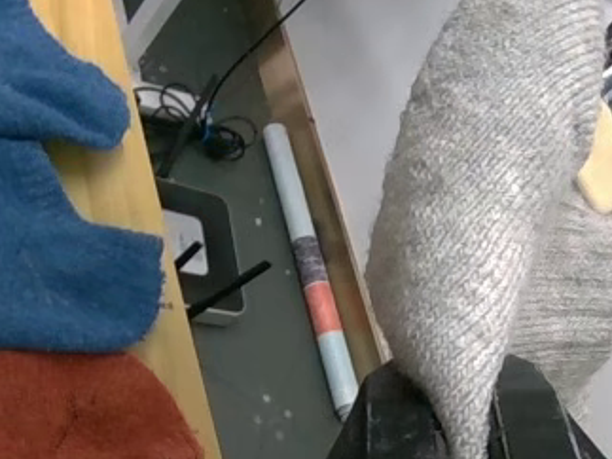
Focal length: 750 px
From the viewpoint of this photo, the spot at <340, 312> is 127.8 centimeters away.
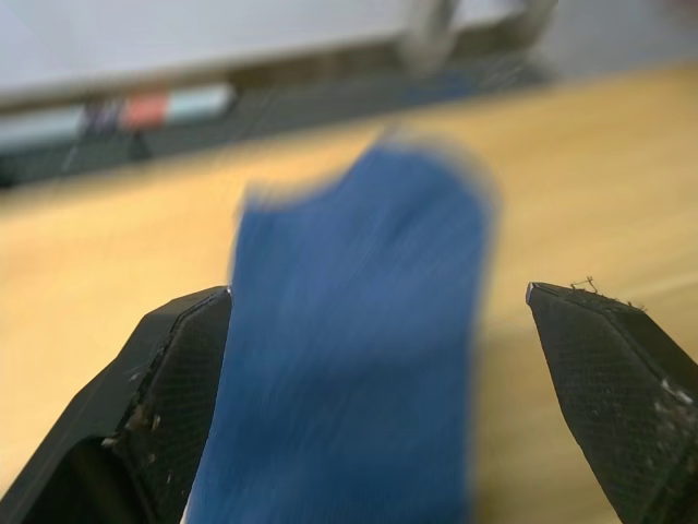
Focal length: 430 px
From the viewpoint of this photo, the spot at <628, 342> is 6.6 centimeters away.
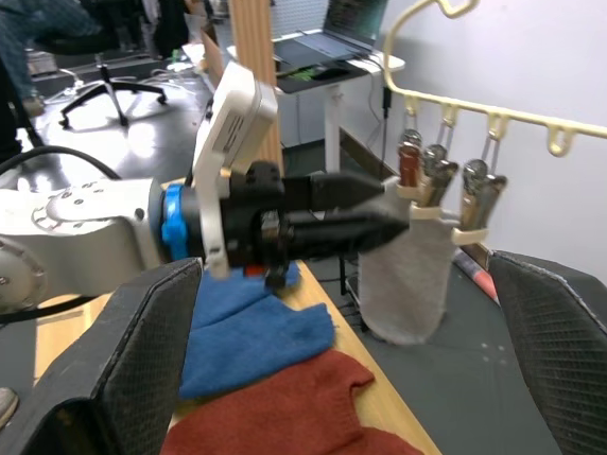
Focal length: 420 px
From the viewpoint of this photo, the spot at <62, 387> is 6.0 centimeters away.
